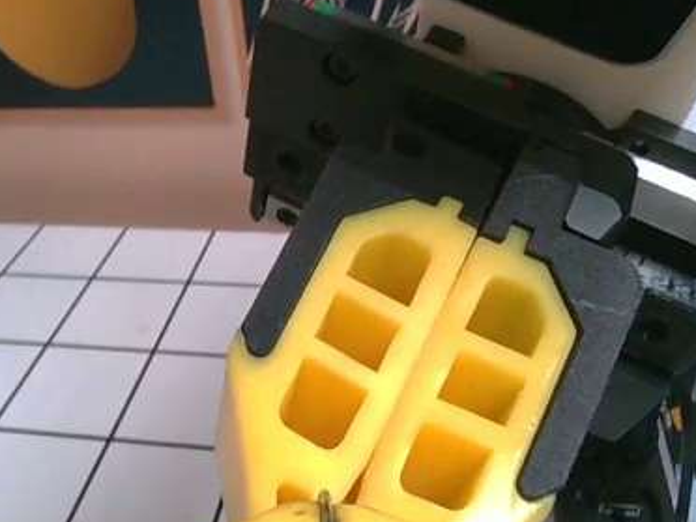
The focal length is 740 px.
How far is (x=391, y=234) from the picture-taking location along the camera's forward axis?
11.5 centimetres

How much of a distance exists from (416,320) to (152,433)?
482 millimetres

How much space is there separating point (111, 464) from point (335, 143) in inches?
17.67

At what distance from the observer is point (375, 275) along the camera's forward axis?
0.119 meters

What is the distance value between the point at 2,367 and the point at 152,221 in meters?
0.289

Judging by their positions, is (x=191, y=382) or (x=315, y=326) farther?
(x=191, y=382)

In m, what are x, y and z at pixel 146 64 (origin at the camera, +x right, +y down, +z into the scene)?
(-0.209, -0.204, 0.762)

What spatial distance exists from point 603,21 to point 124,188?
796 millimetres

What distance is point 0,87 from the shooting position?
79.7cm

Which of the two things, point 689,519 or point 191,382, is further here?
point 191,382

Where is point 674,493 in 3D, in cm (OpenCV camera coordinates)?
(20.9, 14.9, 48.0)

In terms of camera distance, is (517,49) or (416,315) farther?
(517,49)

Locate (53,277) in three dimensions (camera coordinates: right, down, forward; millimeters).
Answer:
(-295, 17, 725)

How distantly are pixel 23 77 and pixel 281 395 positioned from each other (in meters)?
0.796

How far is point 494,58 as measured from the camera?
139 mm

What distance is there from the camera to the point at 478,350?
0.355 ft

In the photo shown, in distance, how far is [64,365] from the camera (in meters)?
0.615

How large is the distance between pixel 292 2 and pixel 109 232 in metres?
0.703

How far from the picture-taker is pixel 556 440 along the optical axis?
10.4 centimetres

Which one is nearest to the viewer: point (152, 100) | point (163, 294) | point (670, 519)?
point (670, 519)

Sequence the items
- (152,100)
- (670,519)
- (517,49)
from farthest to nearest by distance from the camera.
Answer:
1. (152,100)
2. (670,519)
3. (517,49)

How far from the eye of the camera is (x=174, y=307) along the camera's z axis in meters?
0.676

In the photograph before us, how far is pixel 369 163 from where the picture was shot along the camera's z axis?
0.394 feet
